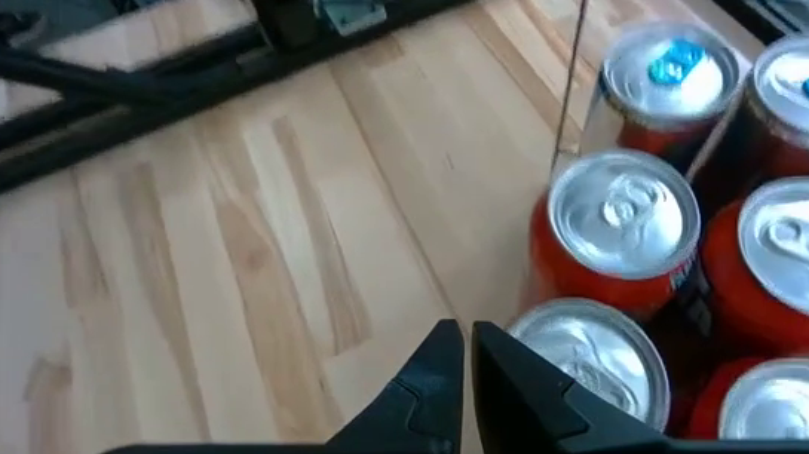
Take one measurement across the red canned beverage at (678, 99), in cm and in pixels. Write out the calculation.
Actual size ~ 4.8 cm
Edge pixels: (599, 80), (723, 110)
Apparent size = sqrt((723 - 599)**2 + (110 - 80)**2) = 128 px
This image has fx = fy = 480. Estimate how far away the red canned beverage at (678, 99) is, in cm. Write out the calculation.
Depth = focal length * actual size / apparent size = 480 * 4.8 / 128 = 18.0 cm
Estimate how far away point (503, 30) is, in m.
0.46
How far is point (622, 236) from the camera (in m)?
0.17
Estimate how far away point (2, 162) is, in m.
0.45
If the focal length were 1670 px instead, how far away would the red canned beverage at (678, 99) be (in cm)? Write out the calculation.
Depth = focal length * actual size / apparent size = 1670 * 4.8 / 128 = 62.6 cm
